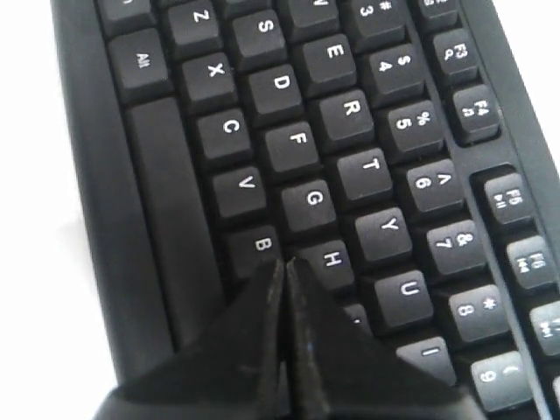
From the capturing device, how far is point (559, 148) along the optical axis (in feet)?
0.51

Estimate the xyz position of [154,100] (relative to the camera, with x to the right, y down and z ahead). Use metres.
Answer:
(-0.040, -0.029, 0.138)

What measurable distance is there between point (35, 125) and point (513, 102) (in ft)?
0.52

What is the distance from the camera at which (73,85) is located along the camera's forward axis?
14.2cm

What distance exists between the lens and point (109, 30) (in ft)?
0.46

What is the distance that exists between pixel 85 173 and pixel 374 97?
3.73 inches

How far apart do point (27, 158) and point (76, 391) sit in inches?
3.13

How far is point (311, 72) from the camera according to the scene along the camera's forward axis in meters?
0.14

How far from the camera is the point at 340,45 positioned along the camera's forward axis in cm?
13.6

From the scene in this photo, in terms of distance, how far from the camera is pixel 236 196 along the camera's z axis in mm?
130

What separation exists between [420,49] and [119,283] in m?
0.12

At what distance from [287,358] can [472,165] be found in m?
0.08

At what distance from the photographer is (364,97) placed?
134 millimetres

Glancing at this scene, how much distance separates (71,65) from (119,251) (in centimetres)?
6.4

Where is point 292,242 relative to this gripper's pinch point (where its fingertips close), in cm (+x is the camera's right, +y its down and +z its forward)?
(0.2, -1.9, 0.9)

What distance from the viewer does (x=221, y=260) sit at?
13.0 cm

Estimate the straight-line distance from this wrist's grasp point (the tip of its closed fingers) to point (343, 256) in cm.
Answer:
2.4

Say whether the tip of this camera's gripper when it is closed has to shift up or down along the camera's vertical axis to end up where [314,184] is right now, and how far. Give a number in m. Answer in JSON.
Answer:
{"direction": "up", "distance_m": 0.036}

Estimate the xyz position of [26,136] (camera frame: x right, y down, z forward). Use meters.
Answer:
(-0.088, -0.020, 0.152)

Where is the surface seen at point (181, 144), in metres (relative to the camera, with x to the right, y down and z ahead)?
(-0.030, -0.015, 0.133)

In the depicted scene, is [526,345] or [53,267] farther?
[53,267]

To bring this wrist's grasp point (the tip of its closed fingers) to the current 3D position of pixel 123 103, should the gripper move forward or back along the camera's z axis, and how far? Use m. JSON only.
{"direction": "forward", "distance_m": 0.019}

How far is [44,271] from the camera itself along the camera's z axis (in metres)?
0.14
